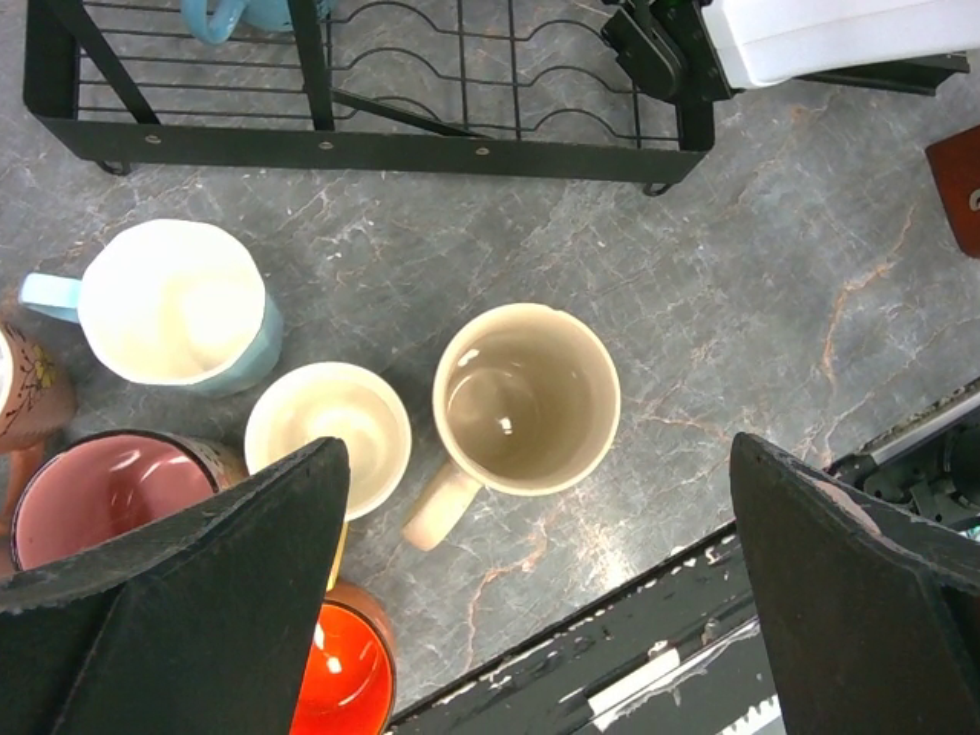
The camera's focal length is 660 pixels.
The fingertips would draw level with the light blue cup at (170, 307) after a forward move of 20.0 cm.
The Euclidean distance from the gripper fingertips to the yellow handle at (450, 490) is 17.7 cm.
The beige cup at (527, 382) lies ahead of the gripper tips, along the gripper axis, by 19.6 cm.
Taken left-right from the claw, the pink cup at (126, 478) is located 24.1 cm left.
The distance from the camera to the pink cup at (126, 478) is 38.2 cm.
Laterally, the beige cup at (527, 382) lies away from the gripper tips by 0.8 cm left.
